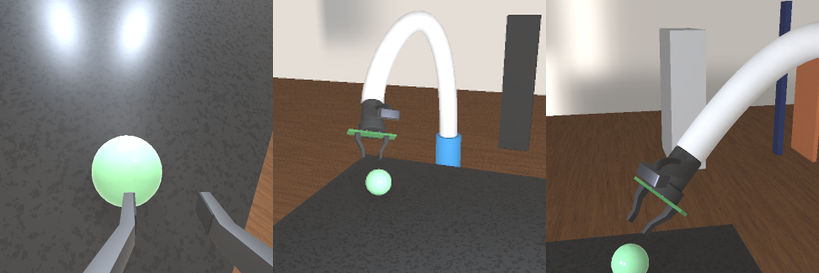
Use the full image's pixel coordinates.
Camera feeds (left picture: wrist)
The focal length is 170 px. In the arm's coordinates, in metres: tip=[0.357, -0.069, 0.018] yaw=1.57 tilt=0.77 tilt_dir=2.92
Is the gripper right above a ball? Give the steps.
Ball: pixel (127, 170)
Where the gripper would land if lowered vertically: (144, 200)
Gap right in the image: about -0.019 m
Gap up in the image: about 0.021 m
Image right, in the arm's axes = (cos(yaw), sin(yaw)) = (cos(1.57), sin(1.57)) = (0.001, 1.000)
Image up, in the arm's axes = (-sin(yaw), cos(yaw)) = (-1.000, 0.001)
Move = gap right * image right + gap up * image up = -0.019 * (0.001, 1.000) + 0.021 * (-1.000, 0.001) = (-0.021, -0.019) m
Target = tip + move = (0.357, -0.069) + (-0.021, -0.019) = (0.336, -0.088) m
Distance to move = sqrt((-0.021)^2 + (-0.019)^2) = 0.028 m
Lined up (within 0.02 m)? 0.028 >= 0.02, so no
